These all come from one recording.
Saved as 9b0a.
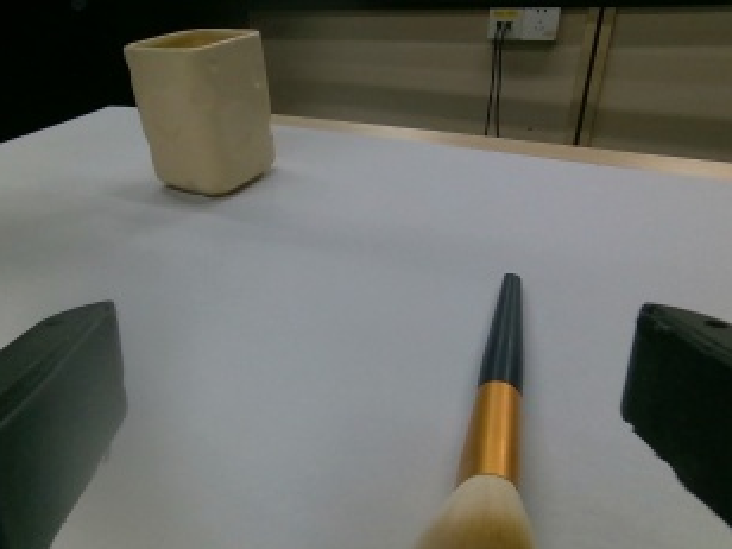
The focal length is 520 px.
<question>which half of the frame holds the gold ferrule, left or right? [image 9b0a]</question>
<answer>right</answer>
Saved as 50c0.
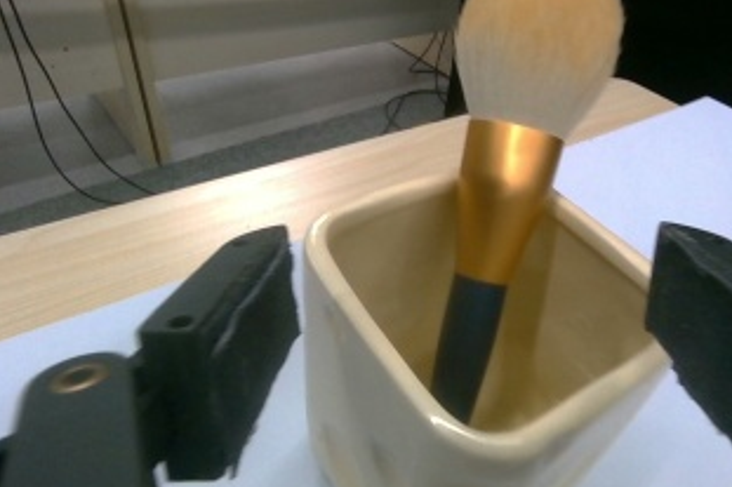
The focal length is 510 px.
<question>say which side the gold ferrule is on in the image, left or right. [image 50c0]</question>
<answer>right</answer>
